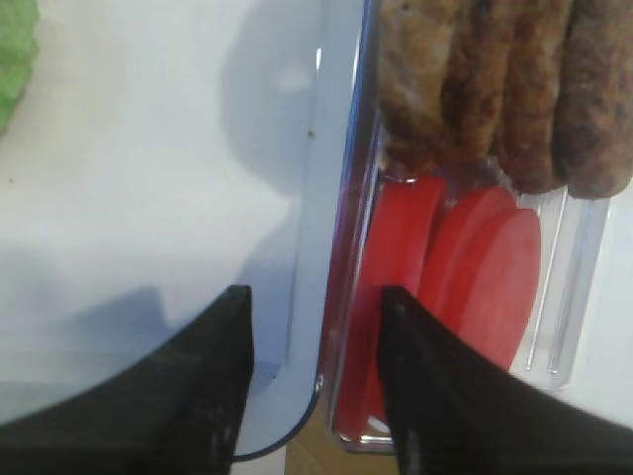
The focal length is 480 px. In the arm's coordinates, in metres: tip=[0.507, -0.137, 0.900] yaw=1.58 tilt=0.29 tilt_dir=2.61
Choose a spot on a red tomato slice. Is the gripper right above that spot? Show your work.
Red tomato slice: pixel (407, 207)
Spot straight below the gripper: (291, 264)
Offset right in the picture ≈ 0.029 m
Offset up in the picture ≈ 0.027 m
Picture right, in the arm's axes = (cos(yaw), sin(yaw)) = (cos(1.58), sin(1.58)) = (-0.009, 1.000)
Picture up, in the arm's axes = (-sin(yaw), cos(yaw)) = (-1.000, -0.009)
Move = offset right × picture right + offset up × picture up = 0.029 × (-0.009, 1.000) + 0.027 × (-1.000, -0.009) = (-0.027, 0.029) m
Target = tip + move = (0.507, -0.137) + (-0.027, 0.029) = (0.480, -0.108) m
Length of the move = √((-0.027)² + 0.029²) = 0.040 m
Lined up (within 0.02 m)? 0.040 ≥ 0.02, so no
